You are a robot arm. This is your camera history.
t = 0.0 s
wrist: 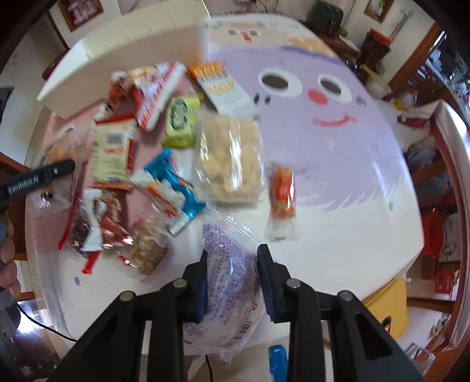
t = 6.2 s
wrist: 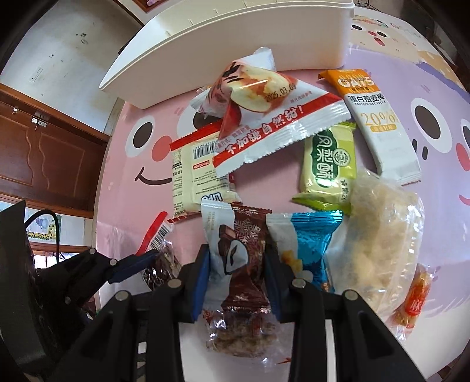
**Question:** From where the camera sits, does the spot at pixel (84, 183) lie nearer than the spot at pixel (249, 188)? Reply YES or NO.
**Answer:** NO

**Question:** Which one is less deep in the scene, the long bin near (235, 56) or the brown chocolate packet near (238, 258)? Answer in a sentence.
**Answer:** It's the brown chocolate packet.

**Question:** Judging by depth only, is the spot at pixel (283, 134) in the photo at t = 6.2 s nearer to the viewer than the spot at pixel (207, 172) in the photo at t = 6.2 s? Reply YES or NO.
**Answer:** YES

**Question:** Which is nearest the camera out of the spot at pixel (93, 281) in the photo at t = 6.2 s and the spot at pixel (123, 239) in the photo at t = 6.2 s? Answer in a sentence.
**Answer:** The spot at pixel (93, 281) in the photo at t = 6.2 s sits closer.

